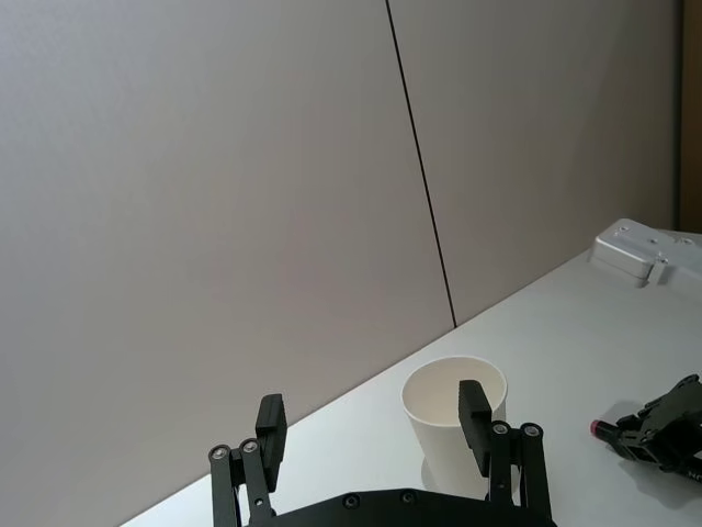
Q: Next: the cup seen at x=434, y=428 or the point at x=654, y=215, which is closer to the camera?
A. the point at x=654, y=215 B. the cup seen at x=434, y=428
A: B. the cup seen at x=434, y=428
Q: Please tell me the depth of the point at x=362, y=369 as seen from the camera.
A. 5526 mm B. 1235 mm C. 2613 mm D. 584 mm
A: D. 584 mm
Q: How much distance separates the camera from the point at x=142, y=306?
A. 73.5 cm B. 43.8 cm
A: B. 43.8 cm
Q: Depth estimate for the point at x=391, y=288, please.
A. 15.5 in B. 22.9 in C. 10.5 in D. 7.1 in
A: B. 22.9 in
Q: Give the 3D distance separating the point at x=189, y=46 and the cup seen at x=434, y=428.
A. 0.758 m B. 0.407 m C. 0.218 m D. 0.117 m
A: B. 0.407 m
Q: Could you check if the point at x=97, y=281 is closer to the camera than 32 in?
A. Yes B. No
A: A. Yes
